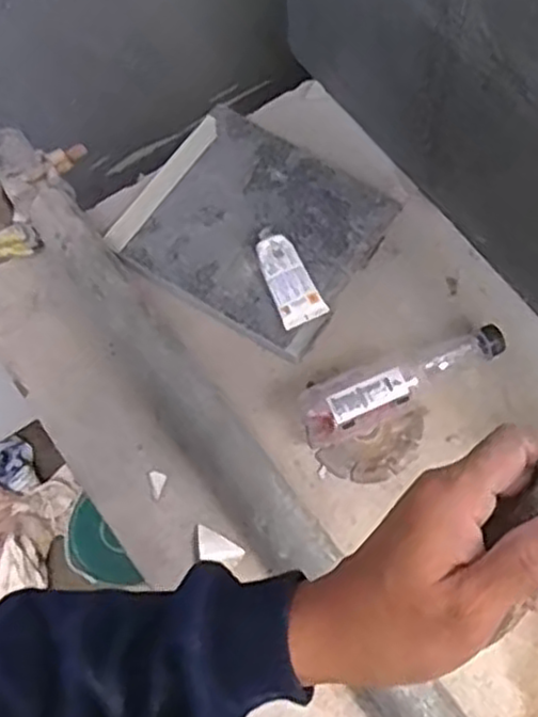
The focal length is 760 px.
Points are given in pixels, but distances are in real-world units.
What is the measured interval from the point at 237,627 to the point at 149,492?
0.397m

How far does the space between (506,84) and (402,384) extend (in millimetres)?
265

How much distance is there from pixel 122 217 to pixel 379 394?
0.337m

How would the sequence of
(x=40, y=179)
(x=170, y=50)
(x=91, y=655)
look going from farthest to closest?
(x=170, y=50), (x=40, y=179), (x=91, y=655)

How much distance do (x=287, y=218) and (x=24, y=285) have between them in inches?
11.09

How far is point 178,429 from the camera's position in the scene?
0.698m

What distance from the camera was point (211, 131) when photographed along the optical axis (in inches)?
32.85

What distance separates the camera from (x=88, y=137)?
106.0 centimetres

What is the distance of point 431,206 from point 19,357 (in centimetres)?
45.2

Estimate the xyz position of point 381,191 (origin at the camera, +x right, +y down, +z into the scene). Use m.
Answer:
(0.119, -0.177, 0.798)

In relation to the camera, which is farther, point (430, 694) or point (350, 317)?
point (350, 317)

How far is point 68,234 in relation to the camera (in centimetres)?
74.6

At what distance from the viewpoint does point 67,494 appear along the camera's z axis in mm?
1480

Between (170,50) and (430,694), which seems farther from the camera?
(170,50)

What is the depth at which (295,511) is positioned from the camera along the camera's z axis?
636mm

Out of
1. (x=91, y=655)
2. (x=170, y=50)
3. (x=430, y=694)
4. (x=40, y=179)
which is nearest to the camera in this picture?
(x=91, y=655)

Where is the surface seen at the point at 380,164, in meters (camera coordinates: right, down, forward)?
(0.122, -0.211, 0.822)

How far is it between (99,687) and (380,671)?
0.392 ft

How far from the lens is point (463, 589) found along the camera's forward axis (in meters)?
0.294

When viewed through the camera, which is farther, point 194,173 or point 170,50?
point 170,50

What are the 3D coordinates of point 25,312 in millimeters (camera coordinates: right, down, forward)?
(-245, -47, 785)

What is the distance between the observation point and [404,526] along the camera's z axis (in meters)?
0.309

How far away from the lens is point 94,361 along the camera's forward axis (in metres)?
0.753
